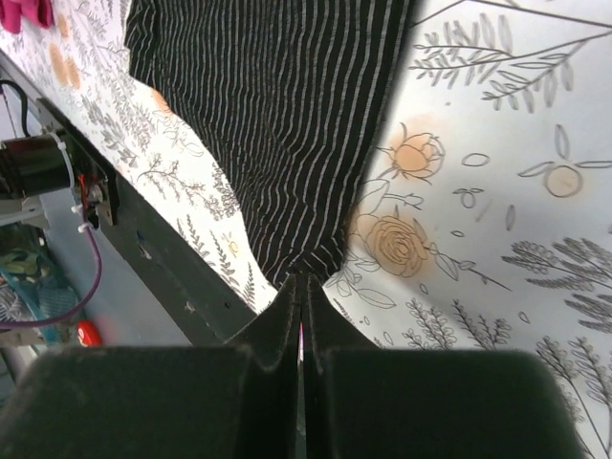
Q: Give me the range from the camera to the spot at pixel (407, 252). Report lengths in cm. Round it. Format: JSON
A: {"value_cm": 15}
Q: the depth at the spot at pixel (146, 160), in cm? Round it. Format: JSON
A: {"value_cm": 30}
Q: Of the spot at pixel (366, 18) and the spot at pixel (171, 407), which sits deeper in the scene? Format: JSON
A: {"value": "spot at pixel (366, 18)"}
Q: What's the spatial distance between the spot at pixel (146, 160) and the spot at pixel (171, 407), in cm? Round it. Format: JSON
A: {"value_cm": 30}
Q: Distance, the spot at pixel (426, 200) to the spot at pixel (556, 150), in cm? Round it. Format: JSON
A: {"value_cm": 4}
Q: What depth would a depth sensor at the camera report for the spot at pixel (558, 326), in cm? Round it. Format: JSON
A: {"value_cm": 12}
